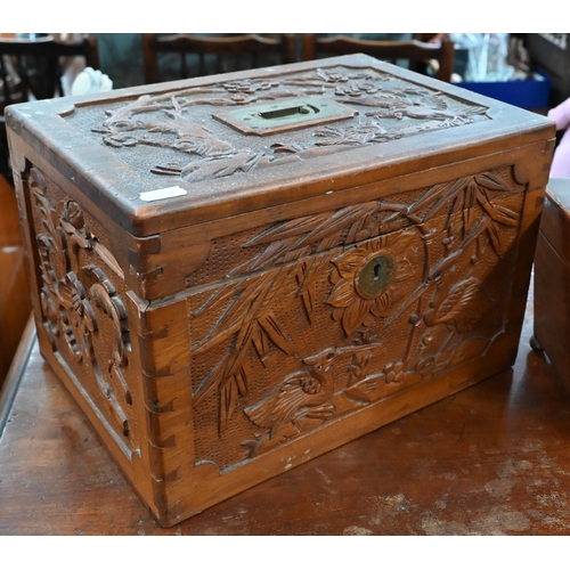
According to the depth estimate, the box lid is 842 mm from the camera.
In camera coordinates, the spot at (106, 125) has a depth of 857 mm.
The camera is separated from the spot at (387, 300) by 852 mm.
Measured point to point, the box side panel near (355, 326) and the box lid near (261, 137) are 158 mm apart.
